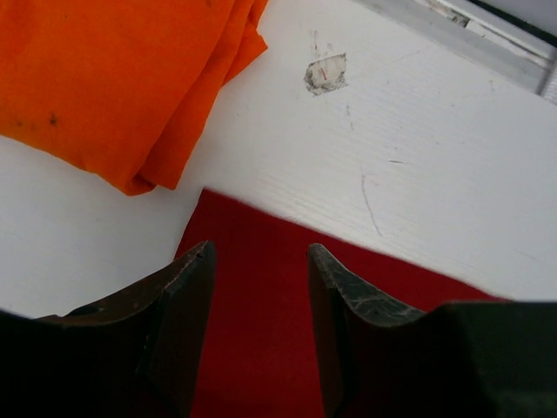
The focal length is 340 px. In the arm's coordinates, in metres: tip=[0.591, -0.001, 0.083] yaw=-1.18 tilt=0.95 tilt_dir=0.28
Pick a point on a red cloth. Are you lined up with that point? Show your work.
Red cloth: pixel (258, 369)
Going straight down, the gripper lands at: (249, 245)
Offset right in the image ≈ 0.005 m
Offset up in the image ≈ -0.074 m
Image right, in the arm's axes = (cos(yaw), sin(yaw)) = (cos(-1.18), sin(-1.18)) = (0.381, -0.925)
Image up, in the arm's axes = (-sin(yaw), cos(yaw)) = (0.925, 0.381)
Move = offset right * image right + offset up * image up = 0.005 * (0.381, -0.925) + (-0.074) * (0.925, 0.381) = (-0.067, -0.033) m
New position = tip + move = (0.591, -0.001) + (-0.067, -0.033) = (0.524, -0.034) m
Distance to move = sqrt((-0.067)^2 + (-0.033)^2) = 0.075 m
Lined up (within 0.02 m)? 0.075 >= 0.02, so no
